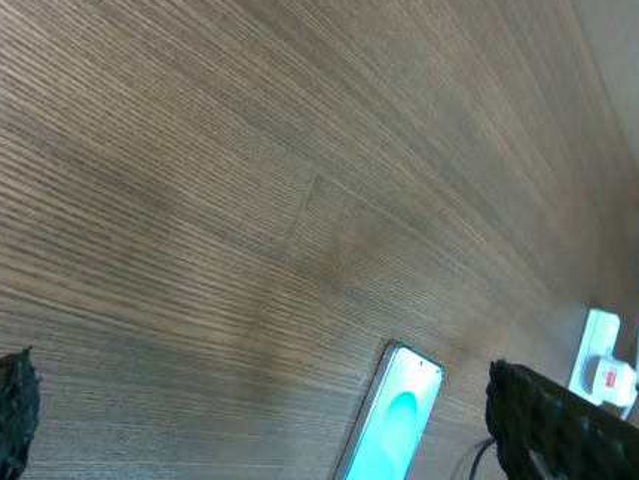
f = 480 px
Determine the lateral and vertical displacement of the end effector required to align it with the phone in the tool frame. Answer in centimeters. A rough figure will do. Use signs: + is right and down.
(9, 17)

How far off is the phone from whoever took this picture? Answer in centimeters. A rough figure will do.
31

